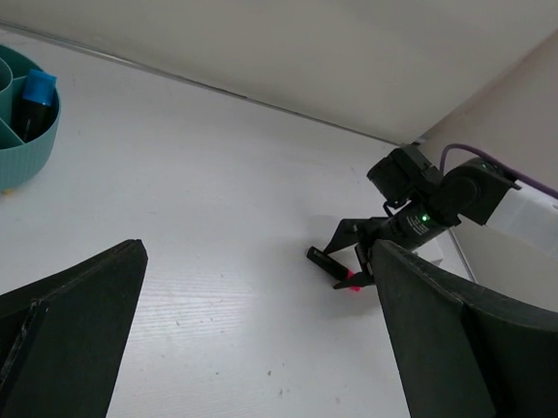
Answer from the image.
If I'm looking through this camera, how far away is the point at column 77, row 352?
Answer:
Around 3.9 inches.
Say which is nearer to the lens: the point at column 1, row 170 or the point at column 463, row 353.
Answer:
The point at column 463, row 353.
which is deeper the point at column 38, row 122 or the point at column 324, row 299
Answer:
The point at column 324, row 299.
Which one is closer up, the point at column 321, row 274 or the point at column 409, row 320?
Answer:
The point at column 409, row 320.
